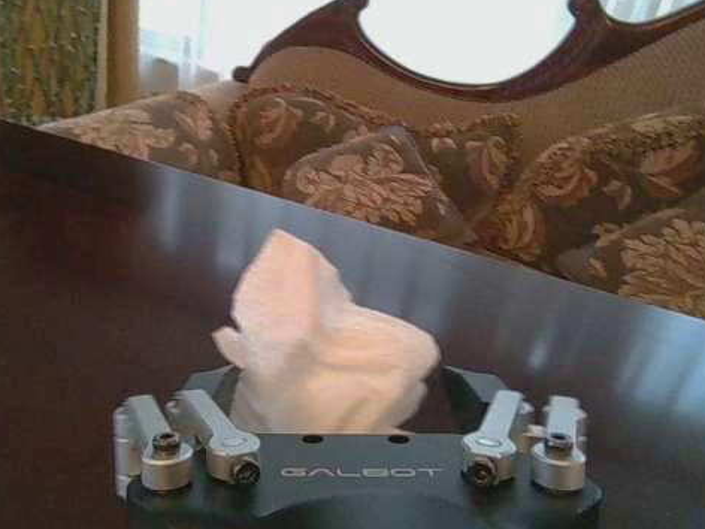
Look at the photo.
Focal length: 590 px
Of pixel (26, 437) and pixel (214, 138), the camera is farther from pixel (214, 138).
Judging by eye, pixel (6, 226) is 31.5 cm from the camera.
The real-world distance between pixel (698, 395) and pixel (26, 437) is approximately 28.8 cm.
